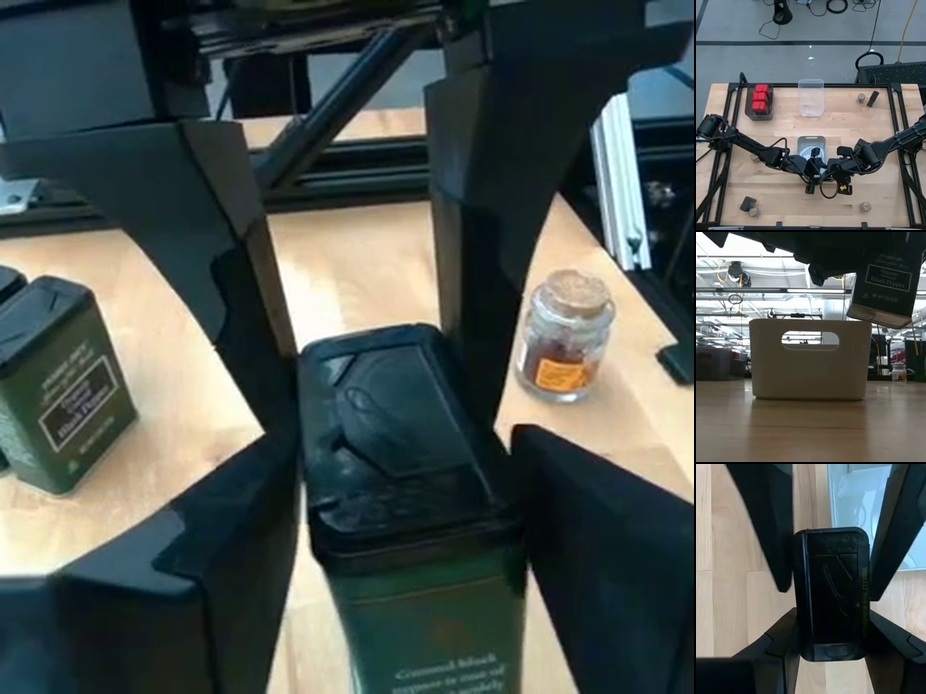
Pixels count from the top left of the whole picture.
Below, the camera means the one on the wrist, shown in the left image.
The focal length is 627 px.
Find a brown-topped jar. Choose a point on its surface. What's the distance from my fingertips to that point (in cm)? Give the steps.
Where the fingertips would meet: at (402, 462), depth ≈ 11.0 cm
Brown-topped jar: at (567, 338), depth ≈ 29.5 cm
Ahead = object depth - fingertip depth = 29.5 - 11.0 = 18.5 cm
Right of the fingertips ≈ 9.6 cm
Down from the fingertips ≈ -2.6 cm
Straight-line distance = √(ahead² + right² + down²) = √(18.5² + 9.6² + (-2.6)²) = 21.0 cm
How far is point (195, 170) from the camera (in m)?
0.09
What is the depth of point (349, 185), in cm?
46.5
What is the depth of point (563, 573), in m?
0.09
